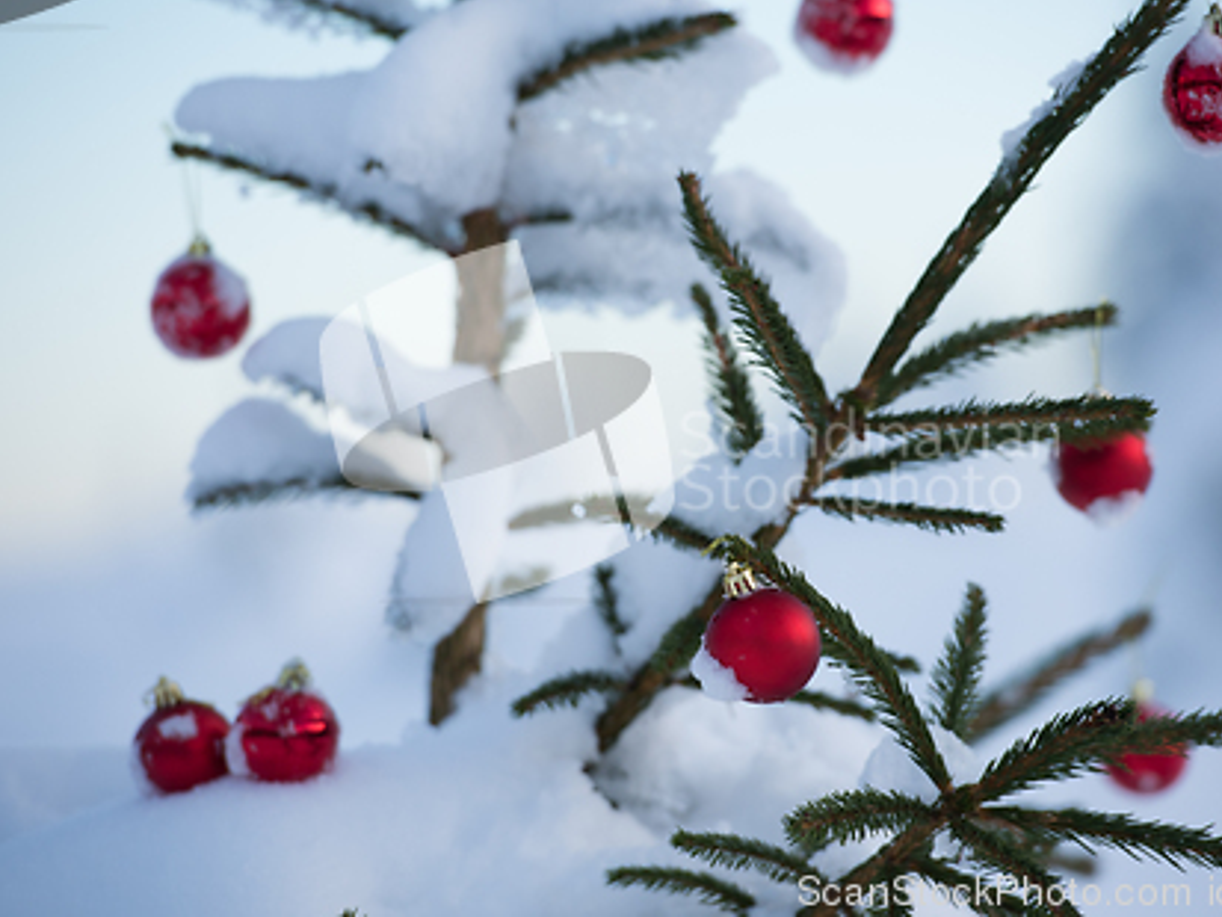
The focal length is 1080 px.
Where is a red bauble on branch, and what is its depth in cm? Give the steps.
Pixel: (1217, 87)
Edges: (1214, 143), (1217, 4)
Apparent size = √((1217 − 1214)² + (143 − 4)²) = 139 px
True size ≈ 7.5 cm
Depth = focal length × true size ÷ apparent size = 1080 × 7.5 ÷ 139 = 58.3 cm
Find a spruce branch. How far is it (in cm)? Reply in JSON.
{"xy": [1176, 844], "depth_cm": 45.0}
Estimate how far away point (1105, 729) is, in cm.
45.4
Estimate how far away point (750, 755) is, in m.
0.733
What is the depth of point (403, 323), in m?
0.839
